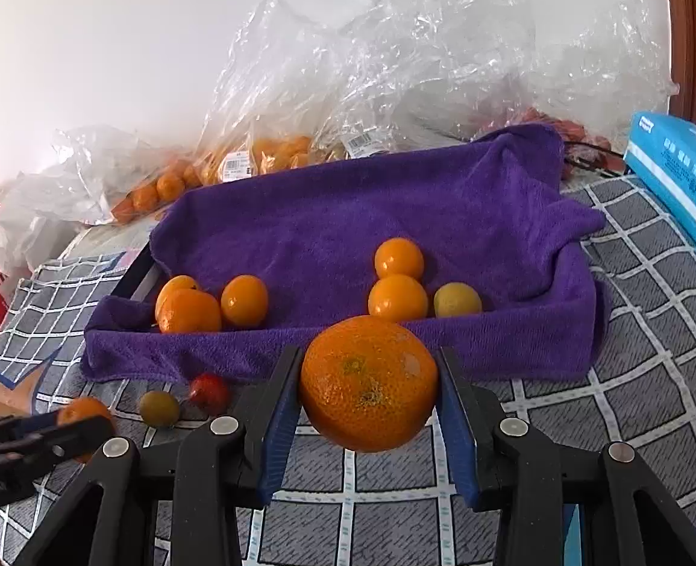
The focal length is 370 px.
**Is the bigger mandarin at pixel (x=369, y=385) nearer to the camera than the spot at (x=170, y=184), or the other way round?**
the bigger mandarin at pixel (x=369, y=385)

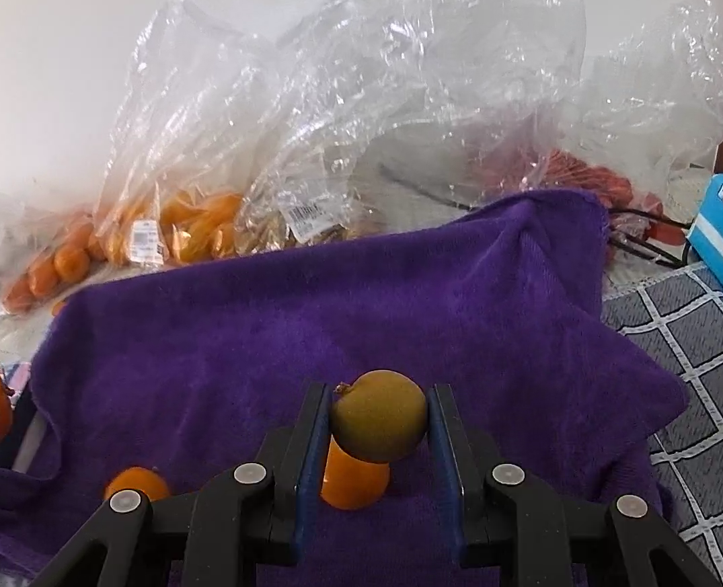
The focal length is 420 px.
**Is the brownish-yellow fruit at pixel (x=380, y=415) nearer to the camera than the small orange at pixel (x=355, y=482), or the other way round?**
the brownish-yellow fruit

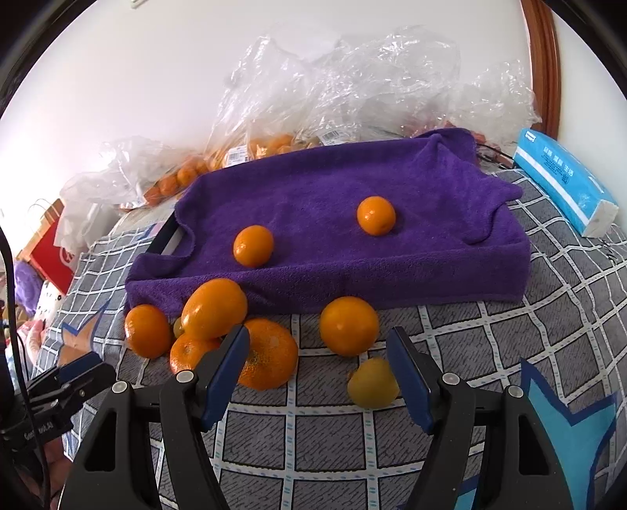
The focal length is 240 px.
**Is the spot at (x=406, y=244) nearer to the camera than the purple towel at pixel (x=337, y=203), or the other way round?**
the spot at (x=406, y=244)

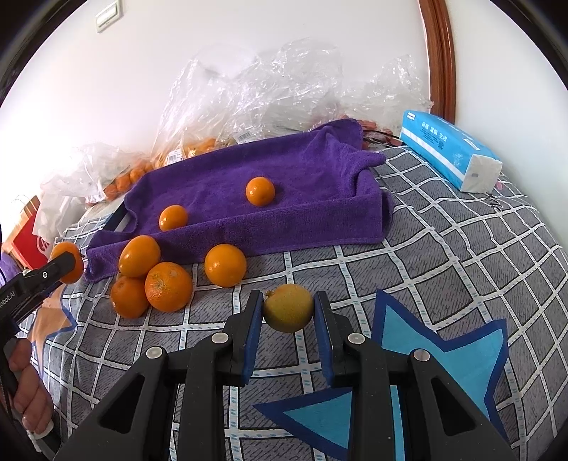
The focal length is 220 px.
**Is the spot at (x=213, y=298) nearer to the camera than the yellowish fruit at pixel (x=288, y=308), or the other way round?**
the yellowish fruit at pixel (x=288, y=308)

